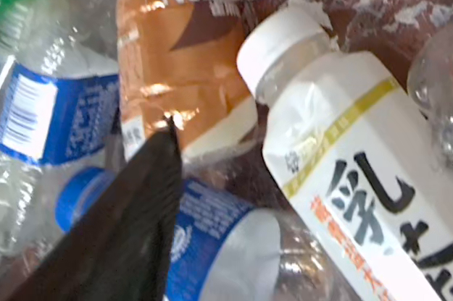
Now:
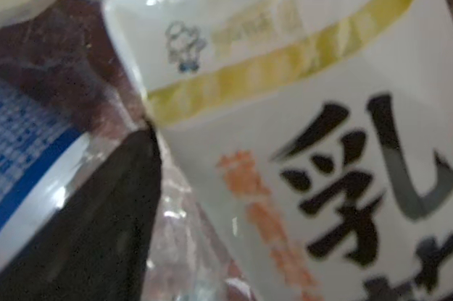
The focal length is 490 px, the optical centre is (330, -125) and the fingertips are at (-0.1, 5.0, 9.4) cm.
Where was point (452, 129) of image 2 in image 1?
[405, 167]
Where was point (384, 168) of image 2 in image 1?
[370, 187]
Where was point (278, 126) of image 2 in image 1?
[324, 179]
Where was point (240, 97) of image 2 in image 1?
[310, 173]
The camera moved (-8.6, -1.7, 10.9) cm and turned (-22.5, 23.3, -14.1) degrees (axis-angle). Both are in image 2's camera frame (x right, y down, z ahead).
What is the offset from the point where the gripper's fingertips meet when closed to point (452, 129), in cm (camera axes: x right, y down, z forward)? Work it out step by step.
Same point in image 1: (405, 167)
Lens distortion: small
Without the rotation = (405, 167) rotated by (22.5, -23.3, 14.1) degrees = (160, -62)
Shift in x = 160 - 452 = -292 px
Pixels from centre = 160 - 330 = -170 px
Depth = (focal length × move right - pixels from centre × move ahead) / shift = (490 × (-8.6) - (-170) × 10.9) / (-292) = (-4214 - (-1853)) / (-292) = -2361 / (-292) = 8.1 cm
Right of the camera ≈ 2.0 cm
Down from the camera ≈ 3.9 cm
From the fingertips = (right, down, depth) - fingertips = (2.0, 3.9, 8.1) - (-0.1, 5.0, 9.4) = (2.1, -1.1, -1.3) cm
Between the fingers? maybe
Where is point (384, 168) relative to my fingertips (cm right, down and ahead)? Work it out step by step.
Same point in image 1: (370, 187)
Lens distortion: small
Without the rotation = (370, 187) rotated by (22.5, -23.3, 14.1) degrees = (123, -50)
Shift in x = 123 - 384 = -261 px
Pixels from centre = 123 - 330 = -207 px
Depth = (focal length × move right - pixels from centre × move ahead) / shift = (490 × (-8.6) - (-207) × 10.9) / (-261) = (-4214 - (-2256.3)) / (-261) = -1957.7 / (-261) = 7.5 cm
Right of the camera ≈ 0.8 cm
Down from the camera ≈ 4.2 cm
From the fingertips = (right, down, depth) - fingertips = (0.8, 4.2, 7.5) - (-0.1, 5.0, 9.4) = (0.9, -0.8, -1.9) cm
Between the fingers? maybe
